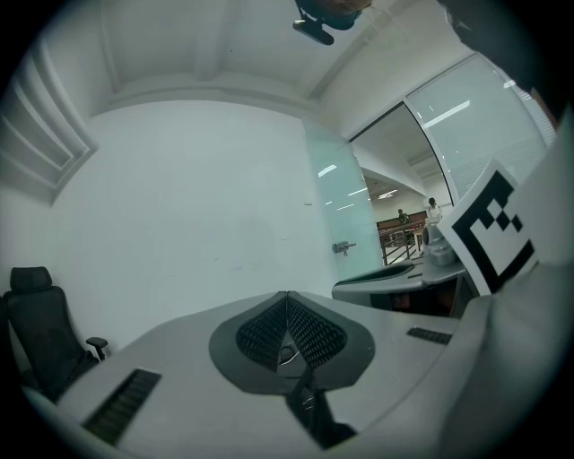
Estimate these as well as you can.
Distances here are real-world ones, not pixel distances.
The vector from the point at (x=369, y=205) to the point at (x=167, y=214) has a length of 75.1 in.
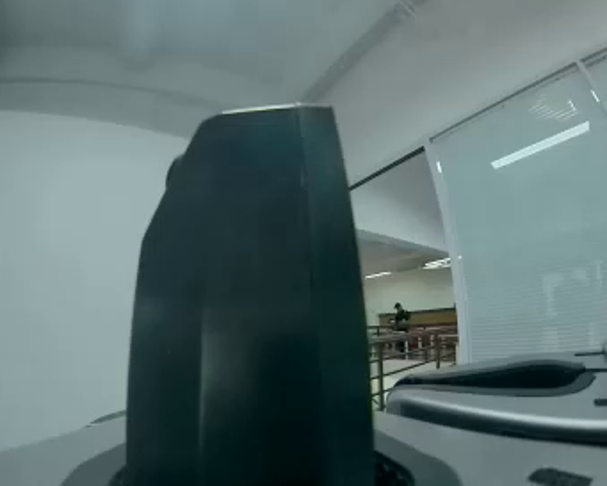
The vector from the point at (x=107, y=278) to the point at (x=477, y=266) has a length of 79.6 in.
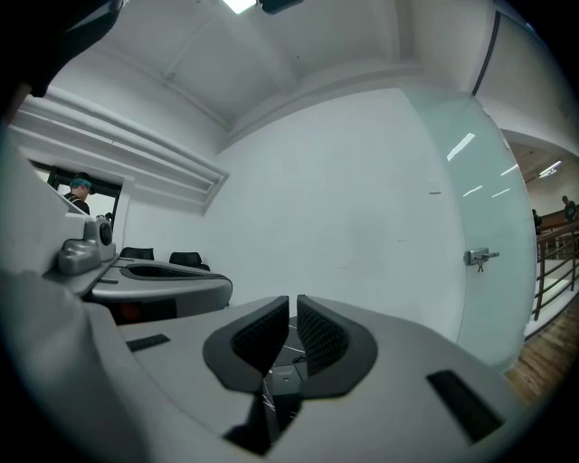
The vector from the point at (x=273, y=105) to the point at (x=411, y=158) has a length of 71.0 in.
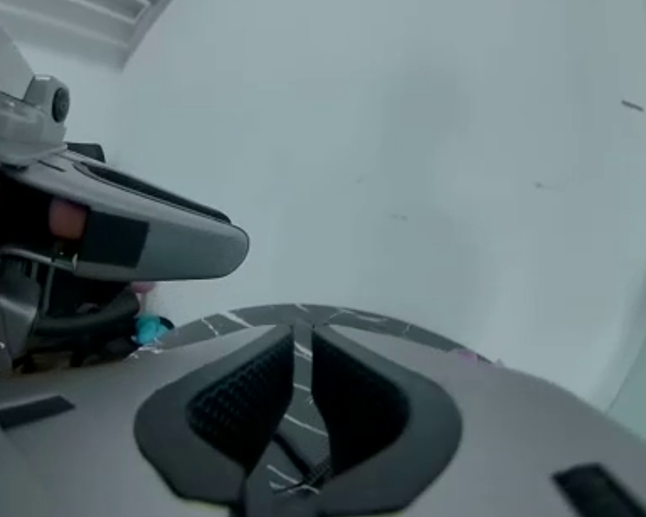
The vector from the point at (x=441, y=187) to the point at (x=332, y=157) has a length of 12.5 in.
